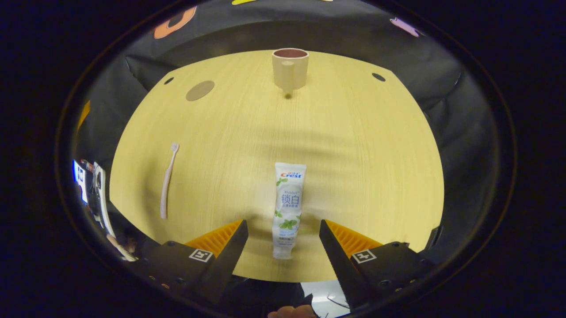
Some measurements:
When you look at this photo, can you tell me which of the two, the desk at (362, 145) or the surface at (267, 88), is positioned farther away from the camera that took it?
the surface at (267, 88)

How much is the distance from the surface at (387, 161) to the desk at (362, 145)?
0.053 m

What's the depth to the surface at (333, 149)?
0.207 m

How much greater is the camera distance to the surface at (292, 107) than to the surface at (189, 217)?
0.052 m

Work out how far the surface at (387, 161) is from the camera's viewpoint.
0.194 m

